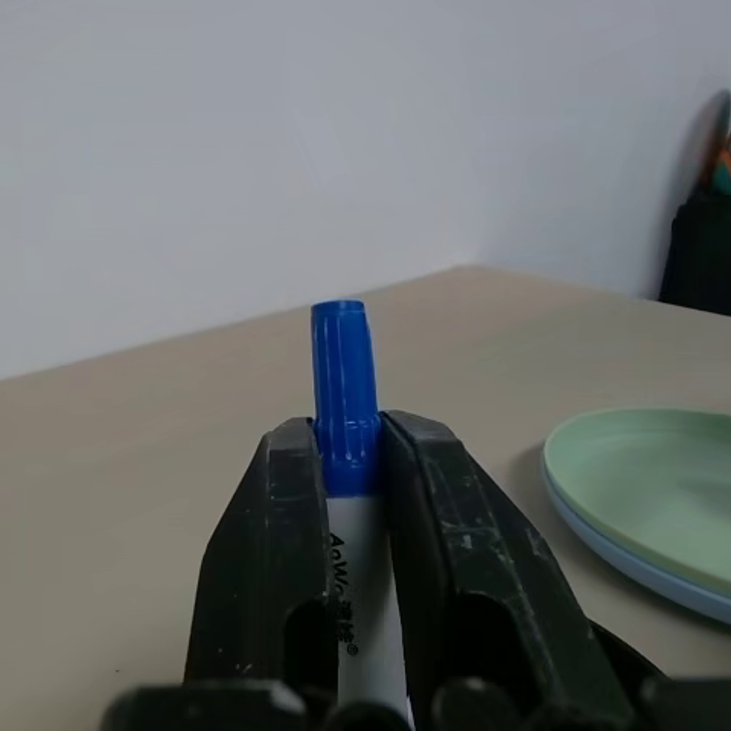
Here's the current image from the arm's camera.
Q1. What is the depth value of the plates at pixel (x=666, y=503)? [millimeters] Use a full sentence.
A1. The distance between the lens and the plates at pixel (x=666, y=503) is 337 millimeters.

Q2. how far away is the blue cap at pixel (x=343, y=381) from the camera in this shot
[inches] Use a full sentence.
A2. The blue cap at pixel (x=343, y=381) has a depth from the camera of 3.8 inches.

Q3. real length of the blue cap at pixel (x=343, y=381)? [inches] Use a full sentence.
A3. Based on the photo, the length of the blue cap at pixel (x=343, y=381) is estimated at 1.3 inches.

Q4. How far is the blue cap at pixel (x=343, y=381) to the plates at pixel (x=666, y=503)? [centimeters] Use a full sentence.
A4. The 3D distance between the blue cap at pixel (x=343, y=381) and the plates at pixel (x=666, y=503) comes to 32.4 centimeters.

